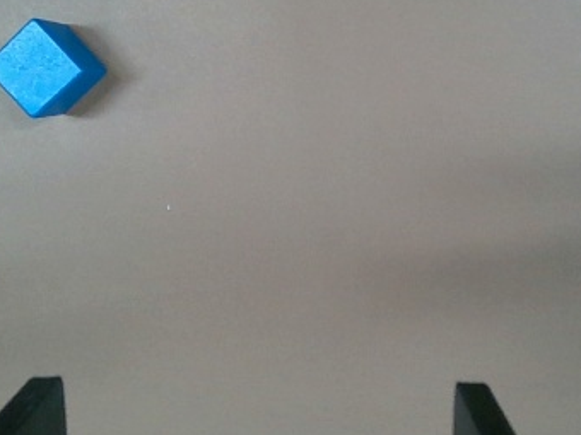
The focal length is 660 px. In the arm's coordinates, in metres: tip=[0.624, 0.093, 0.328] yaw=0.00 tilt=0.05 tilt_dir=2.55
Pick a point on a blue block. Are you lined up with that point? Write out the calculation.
Blue block: pixel (45, 67)
Spot straight below the gripper: (311, 199)
Error right in the picture ≈ -0.173 m
Error up in the picture ≈ 0.098 m
Picture right, in the arm's axes = (cos(yaw), sin(yaw)) = (cos(0.00), sin(0.00)) = (1.000, 0.000)
Picture up, in the arm's axes = (-sin(yaw), cos(yaw)) = (0.000, 1.000)
Move = error right · picture right + error up · picture up = -0.173 · (1.000, 0.000) + 0.098 · (0.000, 1.000) = (-0.173, 0.098) m
Goal = tip + move = (0.624, 0.093) + (-0.173, 0.098) = (0.451, 0.191) m
Distance to move = √((-0.173)² + 0.098²) = 0.199 m
Lined up (within 0.02 m)? 0.199 ≥ 0.02, so no
